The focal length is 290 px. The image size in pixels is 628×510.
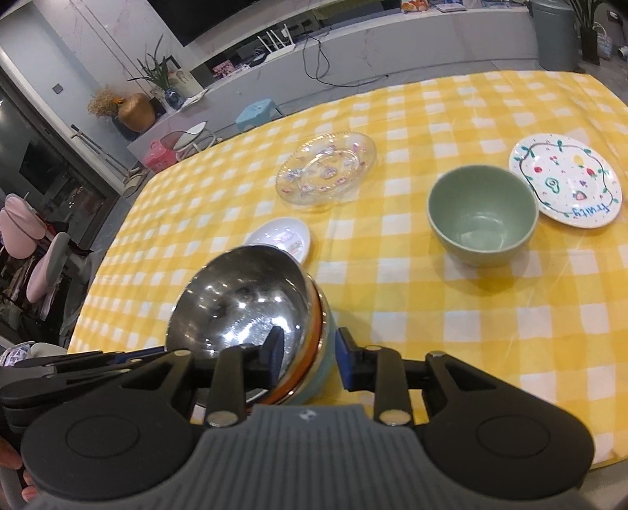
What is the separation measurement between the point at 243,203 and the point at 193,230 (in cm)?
10.6

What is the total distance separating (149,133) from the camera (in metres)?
2.020

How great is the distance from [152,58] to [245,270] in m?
2.398

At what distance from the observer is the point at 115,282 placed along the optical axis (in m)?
0.528

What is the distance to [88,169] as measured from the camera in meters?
2.083

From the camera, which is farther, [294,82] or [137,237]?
[294,82]

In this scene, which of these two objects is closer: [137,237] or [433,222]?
[433,222]

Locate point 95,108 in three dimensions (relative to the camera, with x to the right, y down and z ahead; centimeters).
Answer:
(-185.9, -135.6, 176.5)

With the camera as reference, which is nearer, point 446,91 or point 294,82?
point 446,91

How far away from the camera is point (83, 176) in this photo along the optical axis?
2.075m

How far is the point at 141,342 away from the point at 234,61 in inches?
79.72

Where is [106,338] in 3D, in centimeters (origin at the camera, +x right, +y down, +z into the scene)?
(-37.9, 13.8, 43.9)

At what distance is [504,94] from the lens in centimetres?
33.6

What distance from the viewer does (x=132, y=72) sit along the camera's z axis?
5.539 ft

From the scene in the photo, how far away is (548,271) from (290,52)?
1.720 metres

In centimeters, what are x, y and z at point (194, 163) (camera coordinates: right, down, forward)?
(-29.0, -25.3, 66.6)

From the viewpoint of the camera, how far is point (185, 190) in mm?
591

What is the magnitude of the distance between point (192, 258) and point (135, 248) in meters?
0.241

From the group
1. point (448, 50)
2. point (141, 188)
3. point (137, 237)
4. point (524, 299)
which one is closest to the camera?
point (524, 299)

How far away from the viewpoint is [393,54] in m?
1.246

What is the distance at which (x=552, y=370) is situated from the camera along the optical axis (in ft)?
0.519

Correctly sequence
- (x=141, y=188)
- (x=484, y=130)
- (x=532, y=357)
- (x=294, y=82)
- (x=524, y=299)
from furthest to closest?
1. (x=141, y=188)
2. (x=294, y=82)
3. (x=484, y=130)
4. (x=524, y=299)
5. (x=532, y=357)

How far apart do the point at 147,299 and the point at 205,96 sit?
1.781 metres
